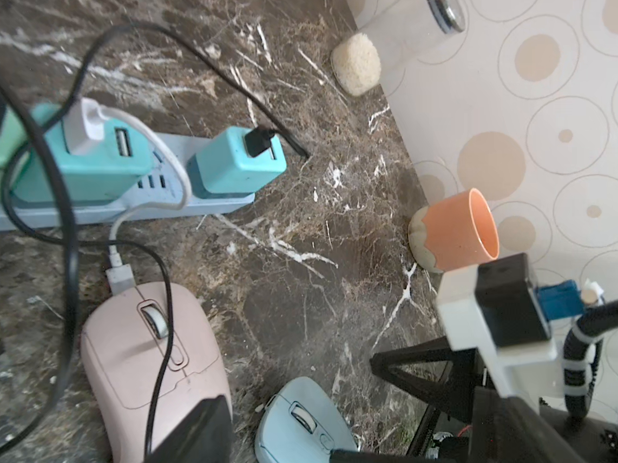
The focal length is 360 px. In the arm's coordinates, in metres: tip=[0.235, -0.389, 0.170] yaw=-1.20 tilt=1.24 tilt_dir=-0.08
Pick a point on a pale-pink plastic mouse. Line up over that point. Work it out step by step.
Pale-pink plastic mouse: at (124, 330)
Spot straight below the gripper: (133, 432)
Error right in the picture ≈ -0.015 m
Error up in the picture ≈ 0.041 m
Picture right, in the arm's axes = (cos(yaw), sin(yaw)) = (cos(-1.20), sin(-1.20)) = (0.362, -0.932)
Picture up, in the arm's axes = (-sin(yaw), cos(yaw)) = (0.932, 0.362)
Move = error right · picture right + error up · picture up = -0.015 · (0.362, -0.932) + 0.041 · (0.932, 0.362) = (0.033, 0.029) m
Goal = tip + move = (0.235, -0.389) + (0.033, 0.029) = (0.268, -0.360) m
Distance to move = √(0.033² + 0.029²) = 0.044 m
Lined up before moving (within 0.02 m)? 0.044 ≥ 0.02, so no
